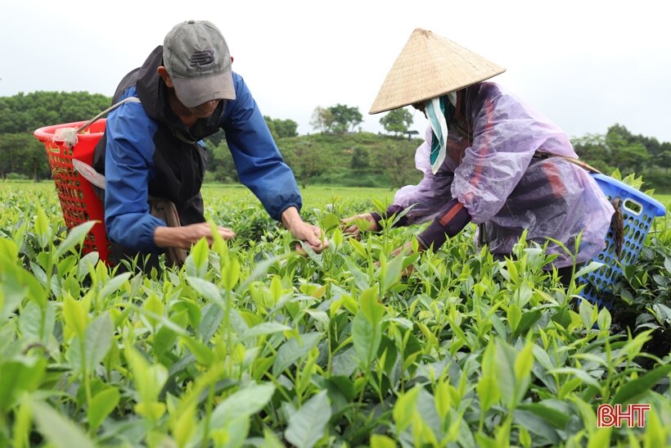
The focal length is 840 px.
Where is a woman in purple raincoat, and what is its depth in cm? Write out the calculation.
Location: (488, 160)
Edge pixels: (392, 69), (588, 258)
Size in the image = √((588 - 392)² + (258 - 69)²) = 272 px
Physical size ≈ 80.6 cm
Distance from the camera = focal length × physical size / size in the image = 840 × 80.6 / 272 = 248.9 cm
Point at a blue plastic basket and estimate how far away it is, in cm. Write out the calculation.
Location: (632, 239)
Edge pixels: (597, 303), (637, 190)
Size in the image = √((637 - 597)² + (303 - 190)²) = 120 px
Physical size ≈ 36.8 cm
Distance from the camera = focal length × physical size / size in the image = 840 × 36.8 / 120 = 257.6 cm
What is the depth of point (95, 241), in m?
2.713
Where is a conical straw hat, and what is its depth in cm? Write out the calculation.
Location: (430, 70)
Edge pixels: (380, 88), (502, 67)
Size in the image = √((502 - 380)² + (88 - 67)²) = 124 px
Physical size ≈ 36.8 cm
Distance from the camera = focal length × physical size / size in the image = 840 × 36.8 / 124 = 249.3 cm
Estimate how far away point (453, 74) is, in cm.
243.4
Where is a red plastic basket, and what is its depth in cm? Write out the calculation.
Location: (76, 184)
Edge pixels: (63, 125), (105, 263)
Size in the image = √((105 - 63)² + (263 - 125)²) = 144 px
Physical size ≈ 46.0 cm
Distance from the camera = focal length × physical size / size in the image = 840 × 46.0 / 144 = 268.3 cm
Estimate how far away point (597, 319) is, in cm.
164.5
